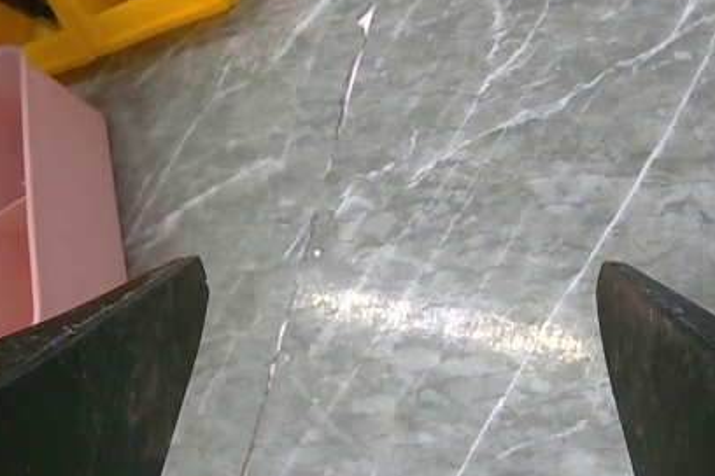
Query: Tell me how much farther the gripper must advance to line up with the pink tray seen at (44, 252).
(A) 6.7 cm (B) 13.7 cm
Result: B
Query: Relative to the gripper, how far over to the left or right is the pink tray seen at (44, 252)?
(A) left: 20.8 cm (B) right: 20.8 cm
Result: A
